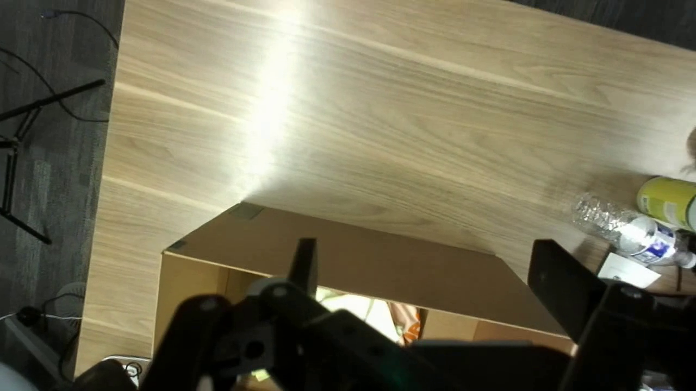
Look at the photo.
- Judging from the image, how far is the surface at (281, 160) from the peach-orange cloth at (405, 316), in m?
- I get 0.336m.
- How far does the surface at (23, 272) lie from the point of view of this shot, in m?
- About 1.555m.
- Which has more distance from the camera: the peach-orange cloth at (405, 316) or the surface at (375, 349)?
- It would be the peach-orange cloth at (405, 316).
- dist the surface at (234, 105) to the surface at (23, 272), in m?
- approx 1.466m
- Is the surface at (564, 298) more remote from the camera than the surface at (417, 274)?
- no
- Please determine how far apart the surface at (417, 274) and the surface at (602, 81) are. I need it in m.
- Around 0.421m, point to point.
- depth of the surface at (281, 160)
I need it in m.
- 0.680m or so.
